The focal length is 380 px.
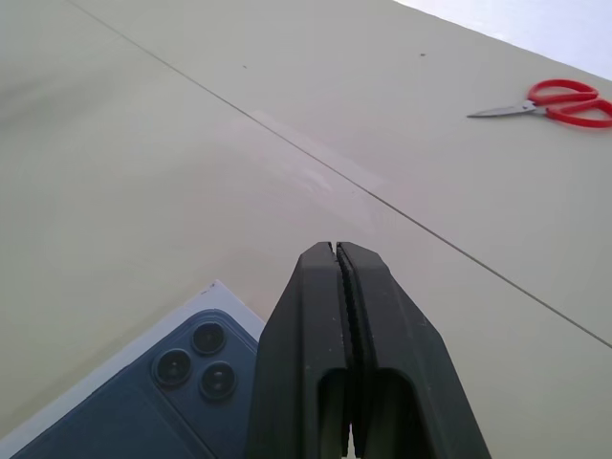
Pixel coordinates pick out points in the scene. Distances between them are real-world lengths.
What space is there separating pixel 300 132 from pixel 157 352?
0.695 ft

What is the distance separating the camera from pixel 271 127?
318 mm

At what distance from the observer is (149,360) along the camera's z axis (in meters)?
0.162

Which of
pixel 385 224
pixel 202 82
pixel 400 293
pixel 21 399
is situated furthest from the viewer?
pixel 202 82

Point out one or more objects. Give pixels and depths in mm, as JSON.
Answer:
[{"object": "lid", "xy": [144, 403], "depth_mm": 151}]

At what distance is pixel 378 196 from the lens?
0.891ft

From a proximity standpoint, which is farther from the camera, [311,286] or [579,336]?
[579,336]

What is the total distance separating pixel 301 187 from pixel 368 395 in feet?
0.727

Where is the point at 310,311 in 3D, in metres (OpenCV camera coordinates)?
(0.002, 0.015, 0.067)

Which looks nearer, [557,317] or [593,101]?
[557,317]

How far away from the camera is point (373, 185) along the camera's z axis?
278 millimetres

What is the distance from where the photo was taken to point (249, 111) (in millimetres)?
332

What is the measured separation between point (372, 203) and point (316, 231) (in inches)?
1.96

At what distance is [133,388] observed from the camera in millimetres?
154

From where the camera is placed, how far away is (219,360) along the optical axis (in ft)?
0.531

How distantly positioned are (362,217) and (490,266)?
0.280 feet

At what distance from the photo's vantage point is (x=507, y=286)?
22.5 cm

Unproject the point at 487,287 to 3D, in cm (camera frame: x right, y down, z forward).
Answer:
(11.1, 3.5, 22.4)
